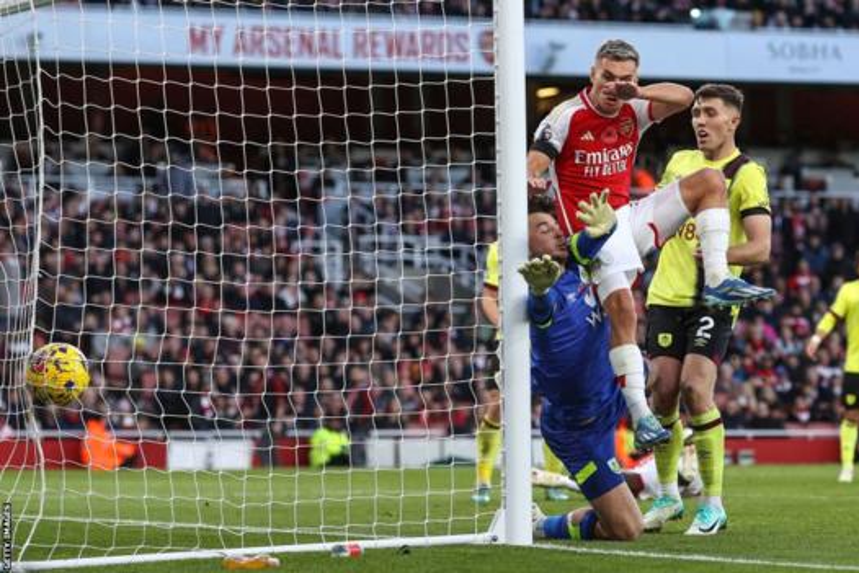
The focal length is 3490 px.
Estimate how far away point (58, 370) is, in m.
16.328
